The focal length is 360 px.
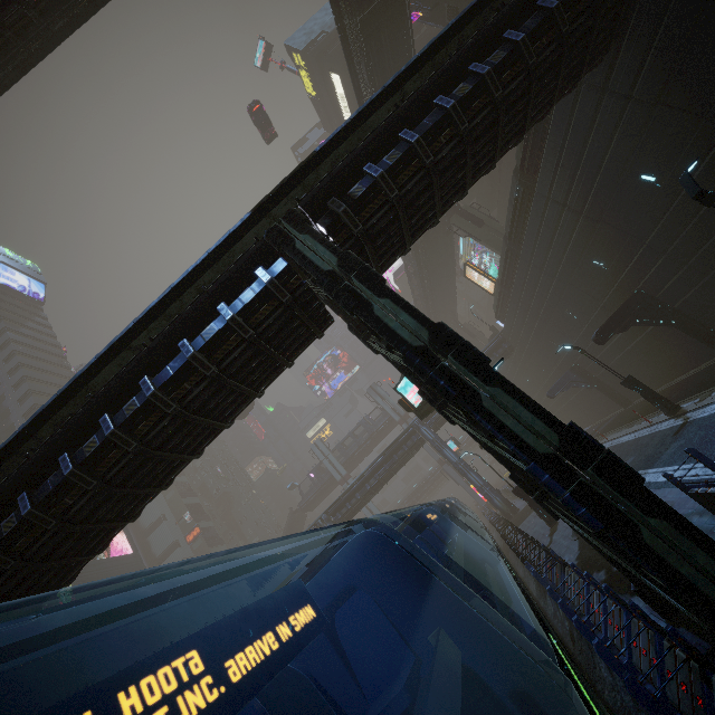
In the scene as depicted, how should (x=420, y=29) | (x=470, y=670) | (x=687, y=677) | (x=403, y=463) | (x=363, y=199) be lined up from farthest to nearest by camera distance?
(x=420, y=29), (x=403, y=463), (x=363, y=199), (x=687, y=677), (x=470, y=670)

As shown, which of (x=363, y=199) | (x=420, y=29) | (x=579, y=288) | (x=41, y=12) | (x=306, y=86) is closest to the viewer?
(x=363, y=199)

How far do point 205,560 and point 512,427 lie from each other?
253 ft

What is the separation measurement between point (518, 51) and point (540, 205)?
11.8 meters

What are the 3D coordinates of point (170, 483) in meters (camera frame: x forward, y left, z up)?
(11.12, 5.82, -3.91)

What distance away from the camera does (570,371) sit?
29.8 meters

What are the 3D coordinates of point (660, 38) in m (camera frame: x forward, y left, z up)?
(11.12, -9.44, 9.93)

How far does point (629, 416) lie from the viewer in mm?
24938

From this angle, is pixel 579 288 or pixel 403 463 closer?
pixel 579 288

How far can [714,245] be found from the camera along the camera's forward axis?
14.5m

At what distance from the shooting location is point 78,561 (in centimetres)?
1013

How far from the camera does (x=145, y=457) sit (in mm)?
9539

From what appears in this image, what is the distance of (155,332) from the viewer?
373 inches

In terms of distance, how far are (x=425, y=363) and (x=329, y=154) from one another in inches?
250

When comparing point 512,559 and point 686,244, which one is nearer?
point 686,244

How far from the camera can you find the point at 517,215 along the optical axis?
2259 cm

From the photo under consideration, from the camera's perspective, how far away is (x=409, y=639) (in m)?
4.09

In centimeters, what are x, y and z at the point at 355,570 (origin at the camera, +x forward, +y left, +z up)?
(449, 2, -267)

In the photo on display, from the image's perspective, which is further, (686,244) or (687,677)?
(686,244)

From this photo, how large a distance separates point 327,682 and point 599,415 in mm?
38491

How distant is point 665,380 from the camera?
23.4 metres

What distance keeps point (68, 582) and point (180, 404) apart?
23.3 feet

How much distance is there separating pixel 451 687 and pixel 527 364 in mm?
39697
